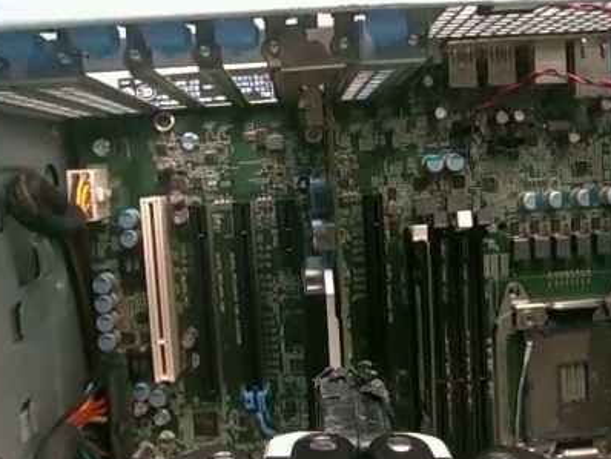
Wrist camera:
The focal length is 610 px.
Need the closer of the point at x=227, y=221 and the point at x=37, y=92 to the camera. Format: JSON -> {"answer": "point at x=37, y=92"}
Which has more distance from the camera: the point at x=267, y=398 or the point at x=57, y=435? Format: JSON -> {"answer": "point at x=267, y=398"}
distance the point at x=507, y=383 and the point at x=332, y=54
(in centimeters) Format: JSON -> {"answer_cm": 19.7}
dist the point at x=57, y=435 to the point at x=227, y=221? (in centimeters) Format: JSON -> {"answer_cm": 11.5}
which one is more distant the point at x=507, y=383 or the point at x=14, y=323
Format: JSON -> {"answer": "point at x=507, y=383"}
